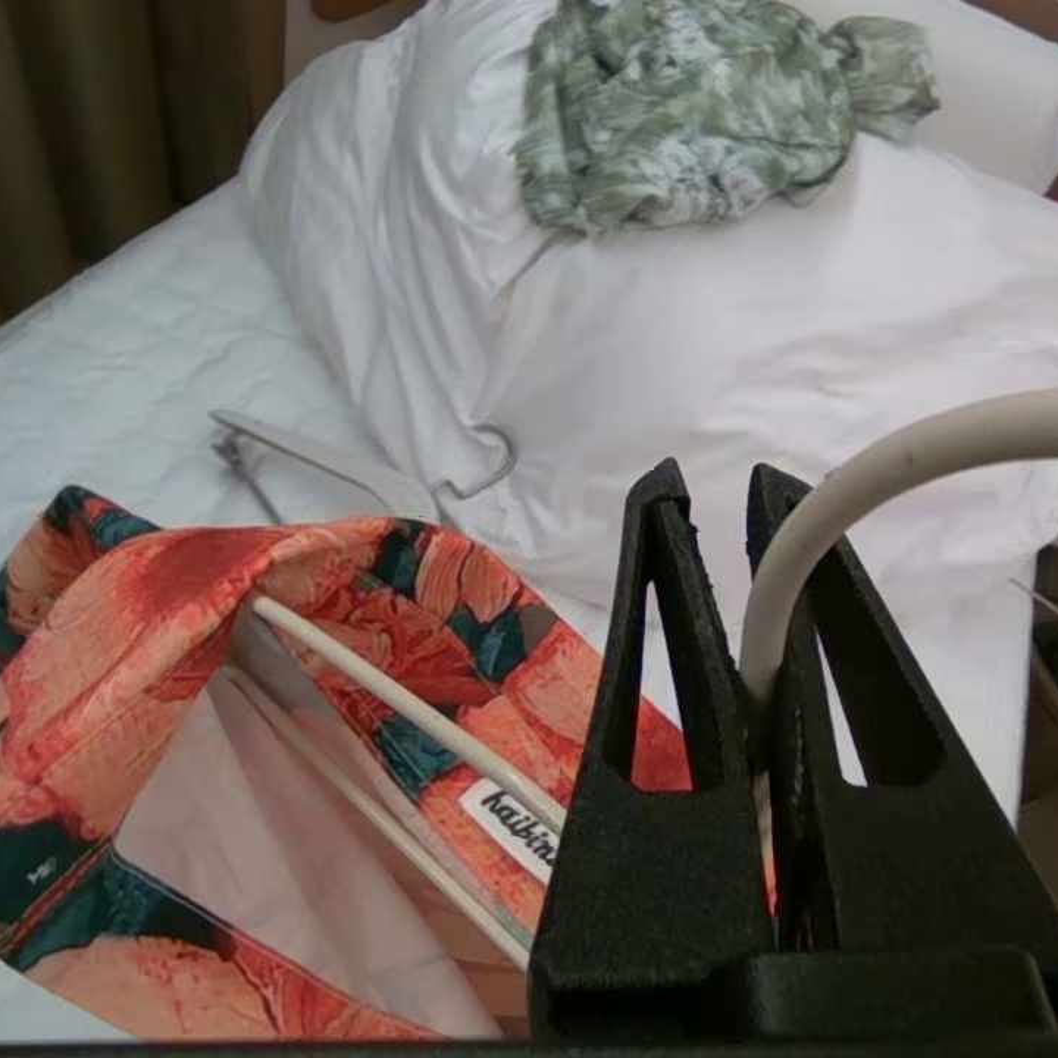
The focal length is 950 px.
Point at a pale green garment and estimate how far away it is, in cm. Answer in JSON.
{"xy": [703, 105], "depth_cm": 86.1}
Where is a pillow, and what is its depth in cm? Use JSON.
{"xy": [1016, 85], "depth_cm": 121.3}
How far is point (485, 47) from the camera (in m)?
0.913
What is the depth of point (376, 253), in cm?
101.1
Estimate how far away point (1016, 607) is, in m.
1.158
